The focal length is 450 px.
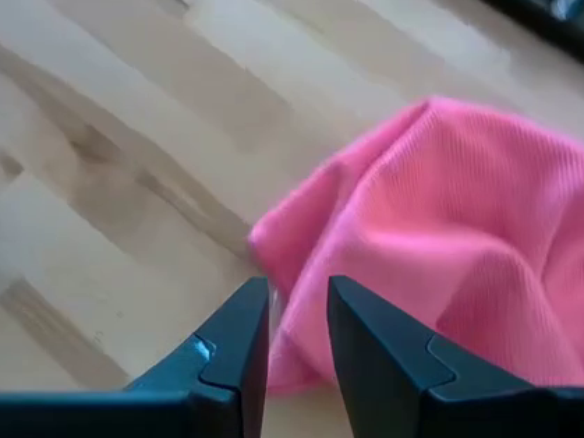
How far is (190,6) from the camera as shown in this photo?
11.41 inches

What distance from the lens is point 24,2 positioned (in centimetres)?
28.3

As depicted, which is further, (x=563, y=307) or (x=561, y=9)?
(x=561, y=9)

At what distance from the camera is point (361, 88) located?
282mm

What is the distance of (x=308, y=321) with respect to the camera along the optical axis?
20.5 cm

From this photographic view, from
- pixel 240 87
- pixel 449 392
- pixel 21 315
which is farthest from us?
pixel 240 87

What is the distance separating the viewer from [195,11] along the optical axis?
0.29 m

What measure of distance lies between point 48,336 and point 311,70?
213 mm

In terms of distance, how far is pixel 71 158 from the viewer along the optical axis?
0.838 ft

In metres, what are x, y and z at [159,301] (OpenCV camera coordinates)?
(-0.070, 0.044, 0.237)

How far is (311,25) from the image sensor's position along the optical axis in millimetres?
292

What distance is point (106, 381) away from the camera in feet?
0.73

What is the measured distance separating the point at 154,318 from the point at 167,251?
0.04 metres

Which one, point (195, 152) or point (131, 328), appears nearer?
point (131, 328)

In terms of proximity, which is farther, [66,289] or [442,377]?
[66,289]

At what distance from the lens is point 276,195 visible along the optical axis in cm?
25.9

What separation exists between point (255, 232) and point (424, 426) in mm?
178

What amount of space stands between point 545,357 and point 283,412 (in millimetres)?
124

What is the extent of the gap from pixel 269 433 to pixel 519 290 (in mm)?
137

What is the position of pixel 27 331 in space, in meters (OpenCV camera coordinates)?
(-0.138, 0.058, 0.227)

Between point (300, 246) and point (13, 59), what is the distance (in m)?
0.21

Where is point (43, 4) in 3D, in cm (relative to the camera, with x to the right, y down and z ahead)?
(-16.0, -13.8, 28.3)

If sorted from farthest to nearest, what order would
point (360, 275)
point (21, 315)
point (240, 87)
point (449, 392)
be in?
point (240, 87) > point (21, 315) > point (360, 275) > point (449, 392)
